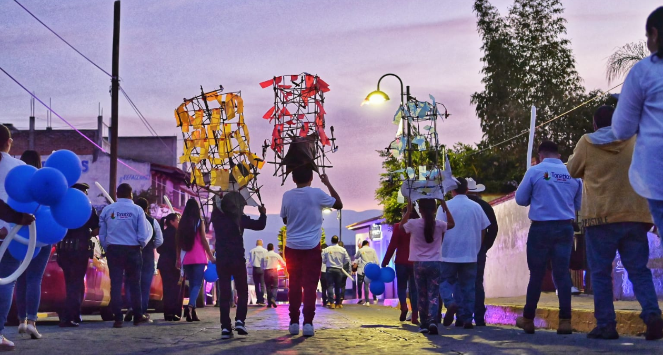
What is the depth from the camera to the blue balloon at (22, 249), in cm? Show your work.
Edges: (7, 247), (37, 256)
Real span across the line of sight ≈ 28.4 cm
Span in the image = √((37 − 7)² + (256 − 247)²) = 31 px
Focal length ≈ 820 px
Distance from the camera = focal length × real span ÷ span in the image = 820 × 28.4 ÷ 31 = 751.2 cm
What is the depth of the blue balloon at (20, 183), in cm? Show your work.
Edges: (24, 163), (24, 202)
Real span across the line of sight ≈ 33.4 cm
Span in the image = 202 − 163 = 39 px
Distance from the camera = focal length × real span ÷ span in the image = 820 × 33.4 ÷ 39 = 702.3 cm
